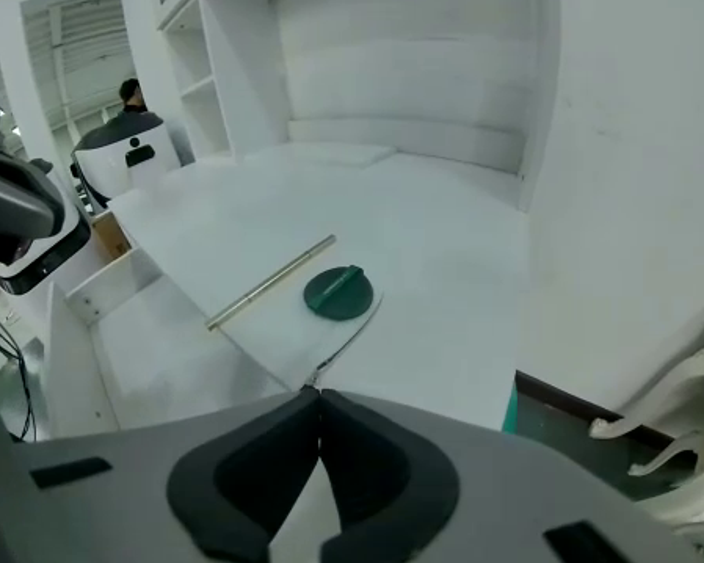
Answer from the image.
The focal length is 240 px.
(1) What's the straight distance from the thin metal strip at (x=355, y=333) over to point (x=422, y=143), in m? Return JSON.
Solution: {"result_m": 0.541}
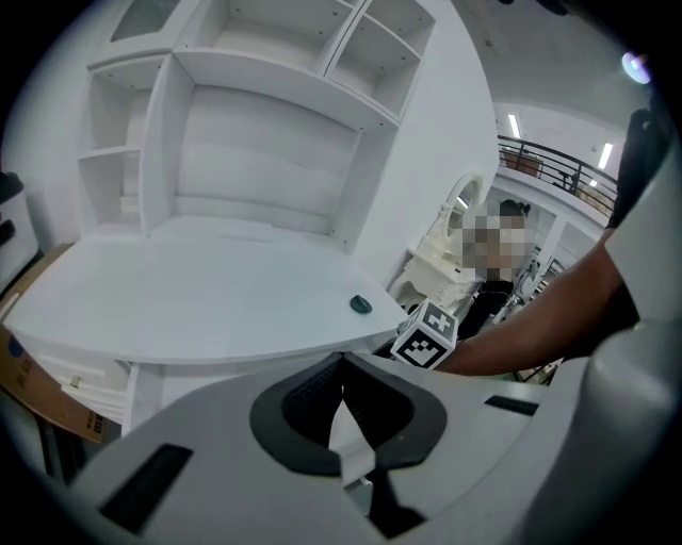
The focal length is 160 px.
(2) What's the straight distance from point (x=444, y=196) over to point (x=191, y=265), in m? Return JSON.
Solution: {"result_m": 1.498}
